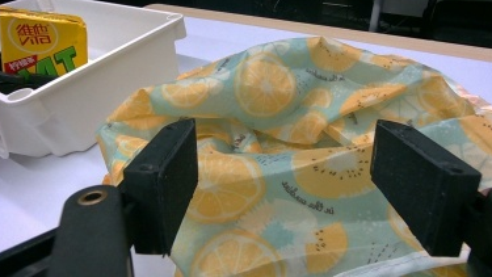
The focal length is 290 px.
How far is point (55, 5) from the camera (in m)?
0.441
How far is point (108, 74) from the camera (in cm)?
26.6
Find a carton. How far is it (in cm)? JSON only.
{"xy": [40, 41], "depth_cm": 25.4}
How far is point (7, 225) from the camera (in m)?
0.218
